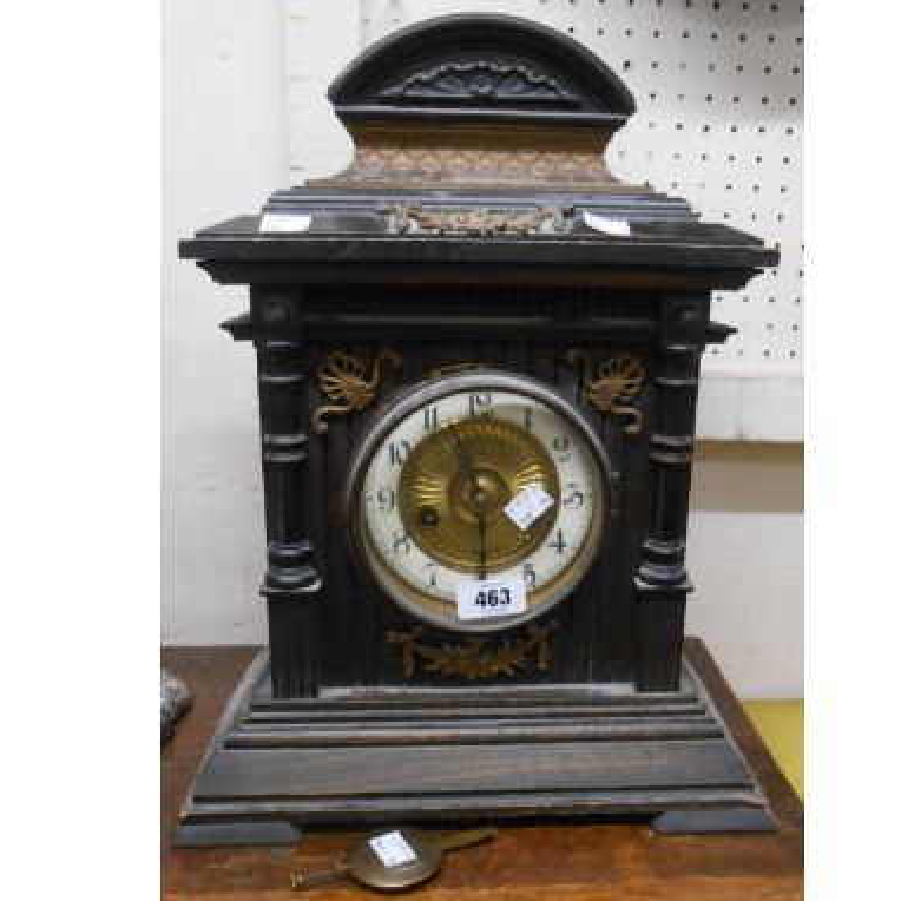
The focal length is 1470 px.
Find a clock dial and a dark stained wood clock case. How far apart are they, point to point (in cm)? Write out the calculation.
Clock dial: at (479, 496), depth ≈ 78.4 cm
Dark stained wood clock case: at (461, 307), depth ≈ 76.4 cm
Difference in the image plane ≈ 9.9 cm
Depth difference = 78.4 − 76.4 = 2.0 cm
Total distance = √(difference in the image plane² + depth difference²) = √(9.9² + 2.0²) = 10.1 cm
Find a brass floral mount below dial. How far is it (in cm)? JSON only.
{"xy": [475, 654], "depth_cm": 80.5}
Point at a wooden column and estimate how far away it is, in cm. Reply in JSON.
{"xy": [288, 505], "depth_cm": 77.8}
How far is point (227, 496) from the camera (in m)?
1.059
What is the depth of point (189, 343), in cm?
102.2
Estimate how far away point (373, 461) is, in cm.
77.3
